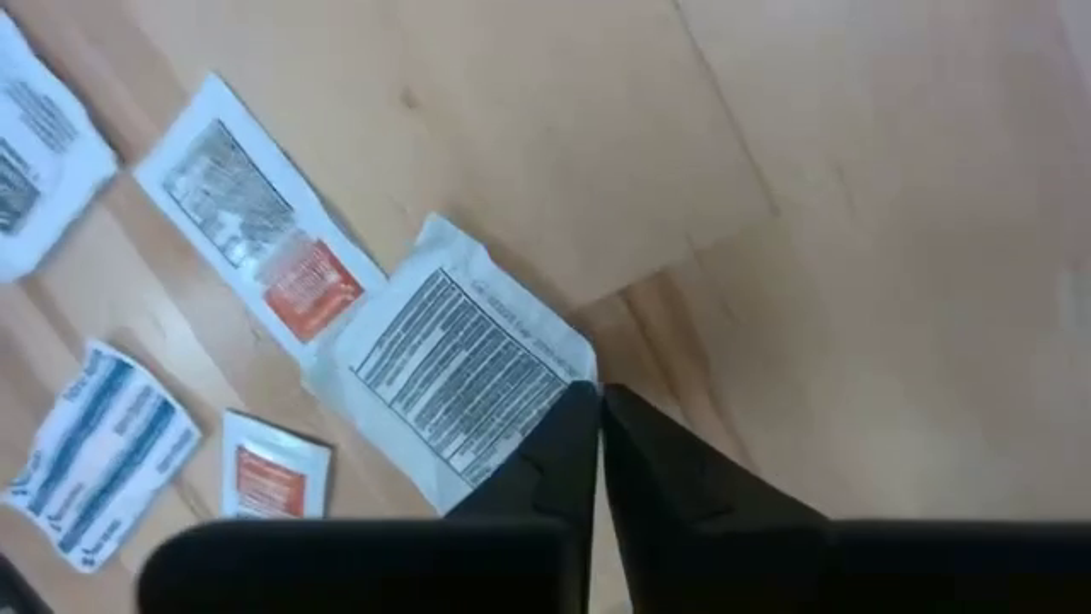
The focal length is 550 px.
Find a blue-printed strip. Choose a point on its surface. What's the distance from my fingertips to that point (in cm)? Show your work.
Where the fingertips would meet: pixel (598, 403), depth ≈ 10.9 cm
Blue-printed strip: pixel (94, 446), depth ≈ 15.9 cm
Forward = object depth - fingertip depth = 15.9 - 10.9 = 5.0 cm
Right of the fingertips ≈ -14.2 cm
Down from the fingertips ≈ 2.1 cm
Distance = sqrt(forward^2 + right^2 + down^2) = sqrt(5.0^2 + (-14.2)^2 + 2.1^2) = 15.2 cm
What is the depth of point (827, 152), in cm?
8.6
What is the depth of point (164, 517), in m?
0.162
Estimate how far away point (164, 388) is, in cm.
14.4
